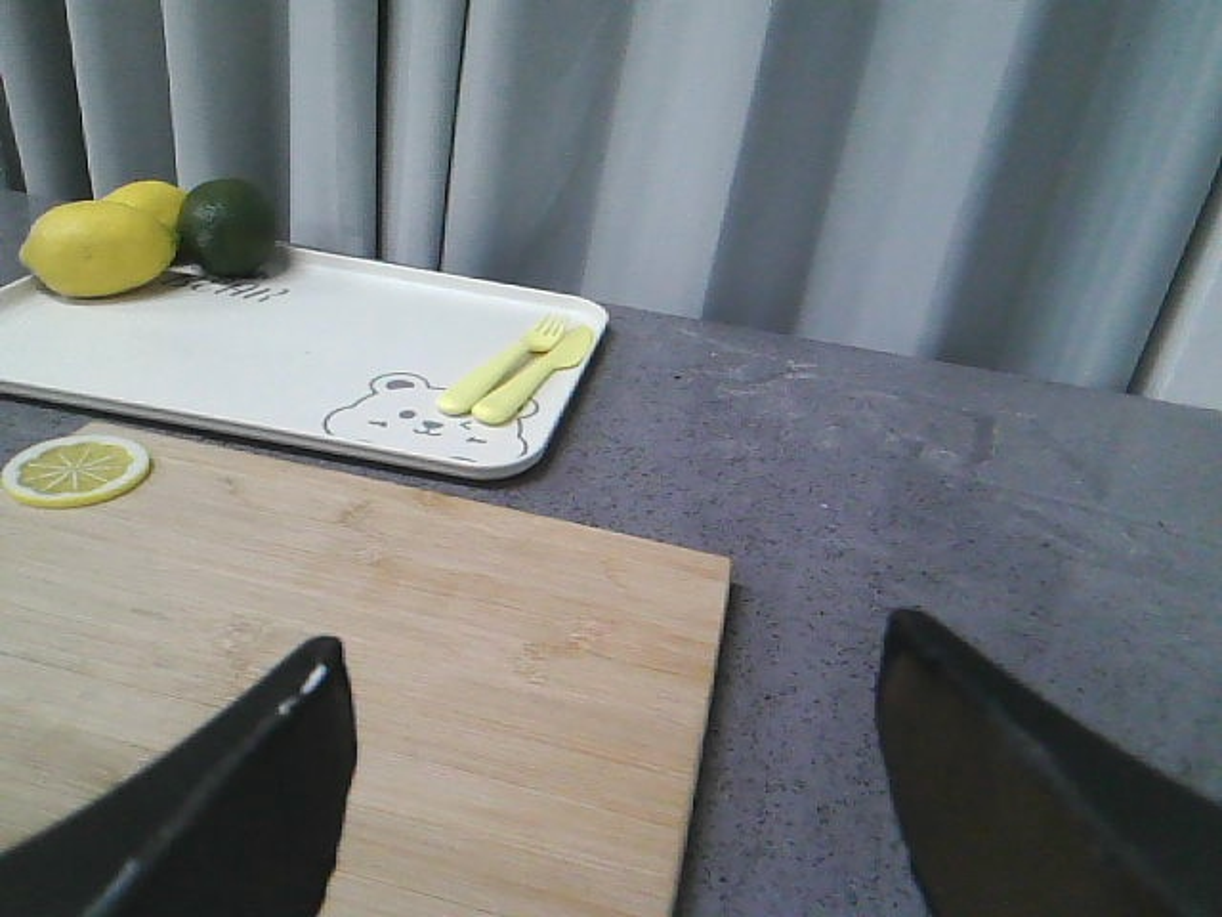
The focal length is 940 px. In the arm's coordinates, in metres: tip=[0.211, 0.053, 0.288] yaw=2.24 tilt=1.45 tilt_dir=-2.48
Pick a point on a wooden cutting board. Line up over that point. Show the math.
Wooden cutting board: pixel (531, 658)
Where the gripper would land: below the picture
Gap right in the picture ≈ -0.022 m
Gap up in the picture ≈ 0.190 m
Picture right, in the arm's axes = (cos(yaw), sin(yaw)) = (cos(2.24), sin(2.24)) = (-0.620, 0.784)
Picture up, in the arm's axes = (-sin(yaw), cos(yaw)) = (-0.784, -0.620)
Move = gap right × picture right + gap up × picture up = -0.022 × (-0.620, 0.784) + 0.190 × (-0.784, -0.620) = (-0.135, -0.135) m
Goal = tip + move = (0.211, 0.053) + (-0.135, -0.135) = (0.076, -0.082) m
Distance to move = √((-0.135)² + (-0.135)²) = 0.191 m
Lined up already (within 0.02 m)? 0.191 ≥ 0.02, so no
